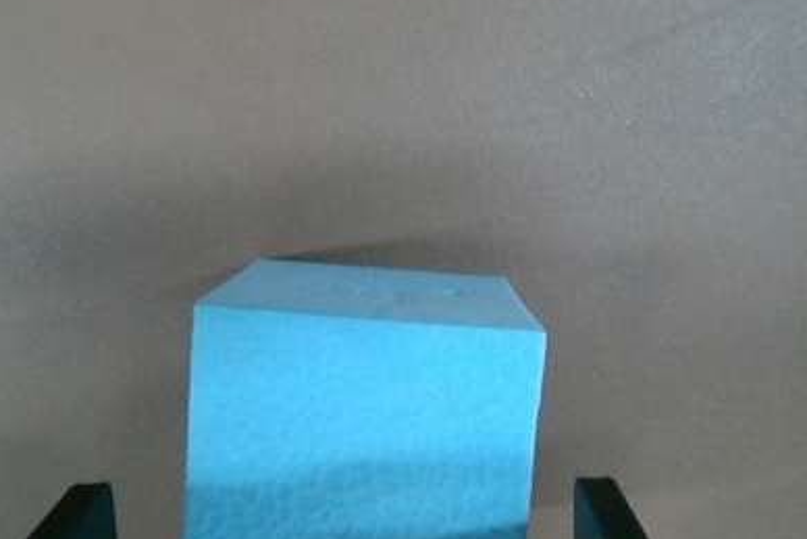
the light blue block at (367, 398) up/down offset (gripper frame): Up: 1.2 in.
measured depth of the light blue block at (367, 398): 5.3 in.
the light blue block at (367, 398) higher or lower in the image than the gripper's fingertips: Higher.
